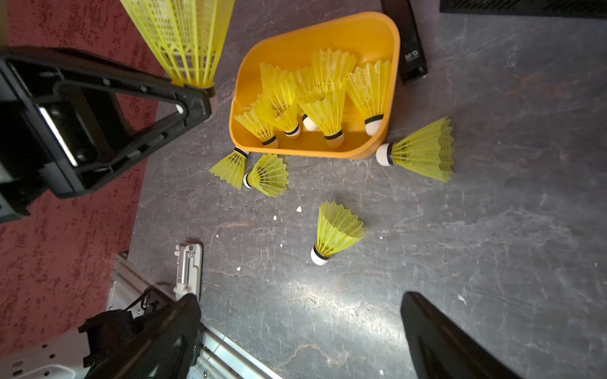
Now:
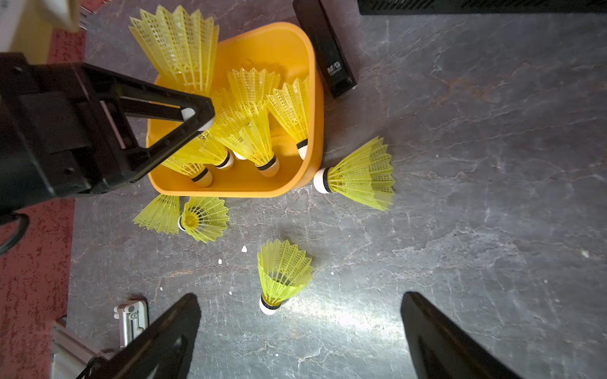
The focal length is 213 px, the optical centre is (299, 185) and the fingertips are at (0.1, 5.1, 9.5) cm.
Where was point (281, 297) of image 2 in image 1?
[335, 247]
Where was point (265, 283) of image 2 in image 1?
[320, 234]
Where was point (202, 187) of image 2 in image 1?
[273, 148]
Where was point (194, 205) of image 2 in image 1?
[260, 165]
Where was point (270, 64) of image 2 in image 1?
[349, 49]
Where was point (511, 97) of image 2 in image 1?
[582, 95]
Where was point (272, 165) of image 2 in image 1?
[337, 137]
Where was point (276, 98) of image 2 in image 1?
[356, 76]
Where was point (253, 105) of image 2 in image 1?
[331, 83]
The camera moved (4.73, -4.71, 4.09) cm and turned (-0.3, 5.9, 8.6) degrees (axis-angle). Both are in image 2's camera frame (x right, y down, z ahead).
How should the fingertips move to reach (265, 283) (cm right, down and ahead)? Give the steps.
In image 1: (320, 234)
Lens distortion: small
Without the rotation = (320, 234) rotated by (0.3, -5.9, -8.6) degrees = (305, 230)
Parallax in y = 230 - 283 = -53 px
Pixels from centre = 230 - 185 = 45 px
Depth = (focal length * move down - pixels from centre * move ahead) / parallax = (213 * (-4.71) - 45 * 4.09) / (-53) = (-1003.23 - 184.05) / (-53) = -1187.28 / (-53) = 22.4 cm
Right of the camera: about -3.5 cm
Down from the camera: about 9.6 cm
Offset = (right, down, depth) - fingertips = (-3.5, 9.6, 22.4) - (0.1, 5.1, 9.5) = (-3.6, 4.5, 12.9) cm
If I closed now, would that point be between the fingertips? no
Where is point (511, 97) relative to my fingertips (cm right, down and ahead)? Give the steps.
In image 1: (582, 95)
Lens distortion: small
Without the rotation = (582, 95) rotated by (0.3, -5.9, -8.6) degrees = (515, 69)
Parallax in y = 69 - 97 = -28 px
Pixels from centre = 69 - 185 = -116 px
Depth = (focal length * move down - pixels from centre * move ahead) / parallax = (213 * (-4.71) - (-116) * 4.09) / (-28) = (-1003.23 - (-474.44)) / (-28) = -528.79 / (-28) = 18.9 cm
Right of the camera: about 18.9 cm
Down from the camera: about -7.3 cm
Offset = (right, down, depth) - fingertips = (18.9, -7.3, 18.9) - (0.1, 5.1, 9.5) = (18.8, -12.4, 9.4) cm
If I closed now, would that point be between the fingertips? no
